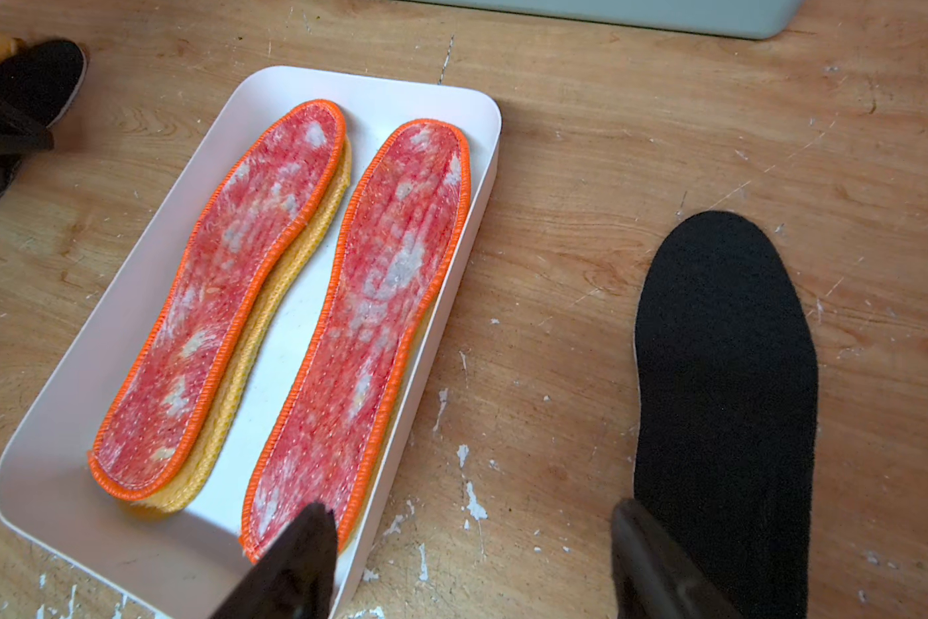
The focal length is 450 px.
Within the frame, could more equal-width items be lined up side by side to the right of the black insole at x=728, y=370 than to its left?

no

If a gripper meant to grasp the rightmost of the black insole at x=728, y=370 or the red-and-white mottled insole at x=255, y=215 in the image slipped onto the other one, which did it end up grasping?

the red-and-white mottled insole

